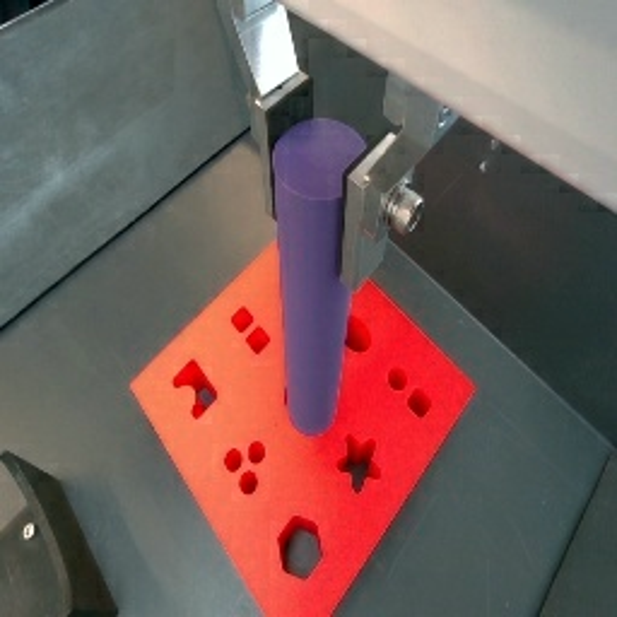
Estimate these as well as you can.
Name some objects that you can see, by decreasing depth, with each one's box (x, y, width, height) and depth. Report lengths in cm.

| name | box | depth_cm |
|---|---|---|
| black plastic part | [0, 453, 118, 164] | 32.8 |
| red board with holes | [133, 246, 342, 371] | 29.7 |

